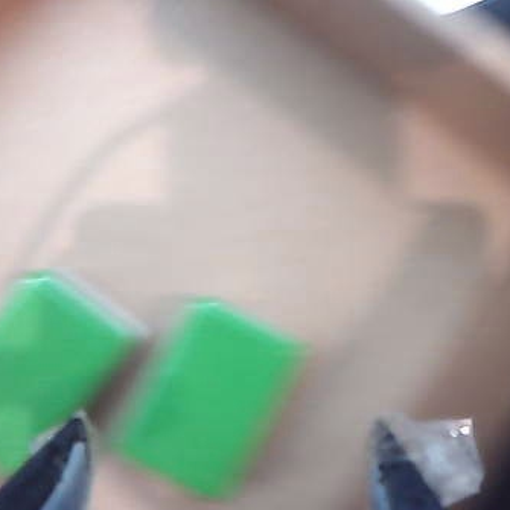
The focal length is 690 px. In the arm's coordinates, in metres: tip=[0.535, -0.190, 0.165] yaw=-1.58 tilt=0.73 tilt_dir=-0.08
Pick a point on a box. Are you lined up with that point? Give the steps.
Box: pixel (84, 58)
Where the gripper would land if it went straight down: (235, 396)
Offset right in the image ≈ -0.049 m
Offset up in the image ≈ 0.094 m
Image right, in the arm's axes = (cos(yaw), sin(yaw)) = (cos(-1.58), sin(-1.58)) = (-0.009, -1.000)
Image up, in the arm's axes = (-sin(yaw), cos(yaw)) = (1.000, -0.009)
Move = offset right × image right + offset up × image up = -0.049 × (-0.009, -1.000) + 0.094 × (1.000, -0.009) = (0.094, 0.048) m
Target = tip + move = (0.535, -0.190) + (0.094, 0.048) = (0.629, -0.142) m
Distance to move = √(0.094² + 0.048²) = 0.106 m
Lined up (within 0.02 m)? 0.106 ≥ 0.02, so no
